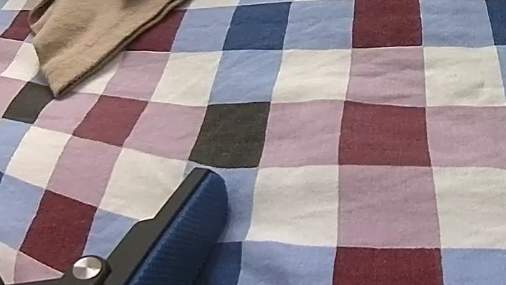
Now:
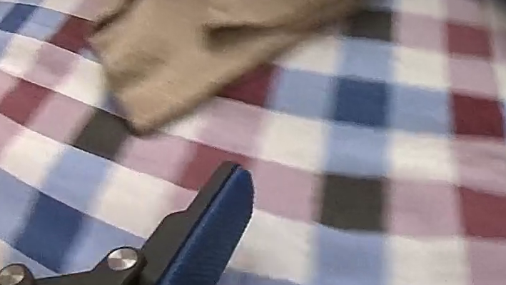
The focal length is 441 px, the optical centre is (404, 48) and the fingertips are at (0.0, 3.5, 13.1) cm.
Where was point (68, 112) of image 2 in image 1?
[7, 91]
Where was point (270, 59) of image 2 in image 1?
[180, 5]
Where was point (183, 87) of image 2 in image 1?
[98, 47]
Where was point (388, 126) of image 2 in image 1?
[281, 47]
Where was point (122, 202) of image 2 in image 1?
[29, 157]
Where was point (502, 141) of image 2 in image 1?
[416, 47]
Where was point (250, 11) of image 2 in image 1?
out of view
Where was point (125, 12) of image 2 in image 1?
out of view
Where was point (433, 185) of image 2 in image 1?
[320, 104]
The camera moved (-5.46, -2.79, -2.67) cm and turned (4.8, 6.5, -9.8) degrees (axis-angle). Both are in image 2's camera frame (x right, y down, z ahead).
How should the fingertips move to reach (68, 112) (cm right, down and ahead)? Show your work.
In image 1: (7, 91)
Lens distortion: too large to triangulate
Estimated depth ≈ 14.0 cm
Right of the camera ≈ -13.7 cm
Down from the camera ≈ 2.6 cm
Offset = (right, down, depth) − fingertips = (-13.7, 2.6, 14.0) − (0.0, 3.5, 13.1) = (-13.7, -0.9, 0.9) cm
Between the fingers? no
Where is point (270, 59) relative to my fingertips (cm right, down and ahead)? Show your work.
In image 1: (180, 5)
Lens distortion: too large to triangulate
Estimated depth ≈ 19.0 cm
Right of the camera ≈ -6.0 cm
Down from the camera ≈ 0.5 cm
Offset = (right, down, depth) − fingertips = (-6.0, 0.5, 19.0) − (0.0, 3.5, 13.1) = (-6.0, -3.0, 5.9) cm
Between the fingers? no
